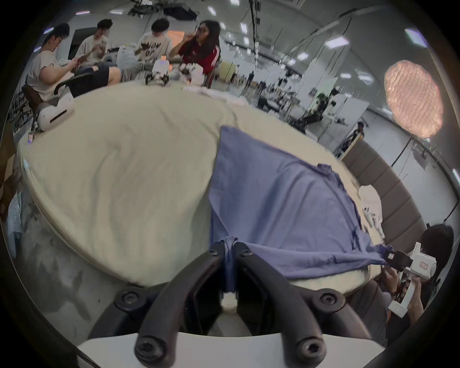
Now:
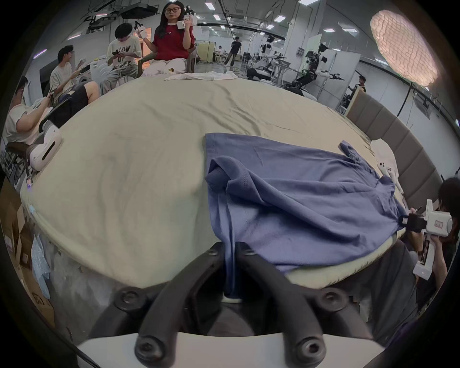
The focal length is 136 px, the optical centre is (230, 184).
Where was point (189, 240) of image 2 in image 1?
[172, 240]
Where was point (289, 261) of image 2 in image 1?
hidden
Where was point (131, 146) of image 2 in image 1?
[138, 142]
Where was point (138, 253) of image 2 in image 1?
[121, 239]
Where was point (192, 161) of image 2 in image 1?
[189, 172]
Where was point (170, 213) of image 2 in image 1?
[159, 212]
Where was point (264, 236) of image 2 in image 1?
hidden
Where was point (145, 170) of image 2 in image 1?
[145, 168]
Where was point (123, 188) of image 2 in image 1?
[121, 178]
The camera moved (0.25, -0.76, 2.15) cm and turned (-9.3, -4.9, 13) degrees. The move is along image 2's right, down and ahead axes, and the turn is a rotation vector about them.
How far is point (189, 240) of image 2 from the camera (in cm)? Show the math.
In image 1: (172, 240)
Lens distortion: too large to triangulate
Depth ≈ 14.4 cm
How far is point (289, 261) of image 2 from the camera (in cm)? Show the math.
In image 1: hidden, so can't triangulate
Depth ≈ 12.9 cm
